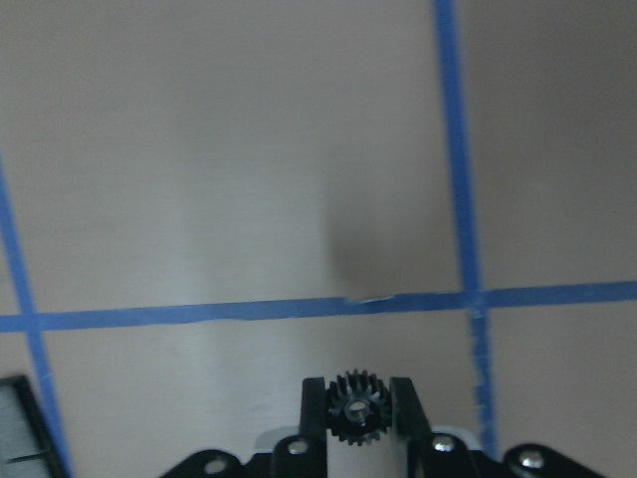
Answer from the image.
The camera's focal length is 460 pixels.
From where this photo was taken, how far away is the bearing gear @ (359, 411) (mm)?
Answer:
Roughly 146 mm
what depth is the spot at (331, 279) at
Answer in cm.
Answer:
Roughly 23.7 cm
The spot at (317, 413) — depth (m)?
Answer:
Roughly 0.132 m
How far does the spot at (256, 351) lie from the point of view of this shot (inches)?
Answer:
Roughly 9.7 in
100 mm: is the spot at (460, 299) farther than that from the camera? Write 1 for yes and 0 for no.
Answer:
1
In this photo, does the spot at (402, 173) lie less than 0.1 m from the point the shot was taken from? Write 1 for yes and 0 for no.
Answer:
0
